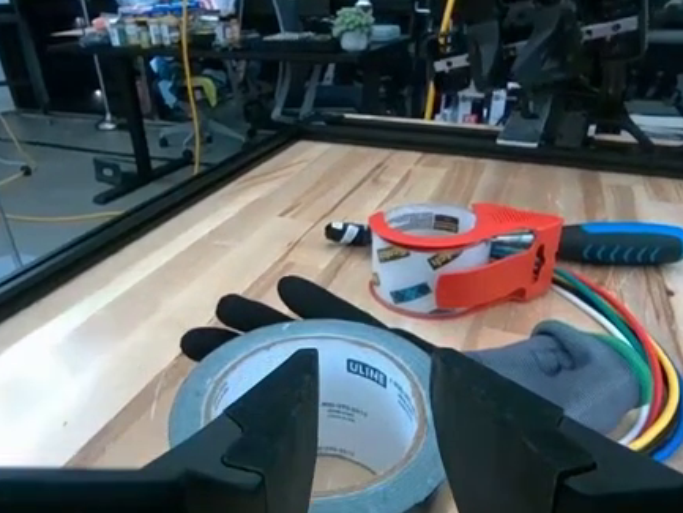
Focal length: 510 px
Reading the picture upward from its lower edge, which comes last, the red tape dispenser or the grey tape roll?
The red tape dispenser.
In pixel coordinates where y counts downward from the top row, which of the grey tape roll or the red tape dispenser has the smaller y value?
The red tape dispenser.
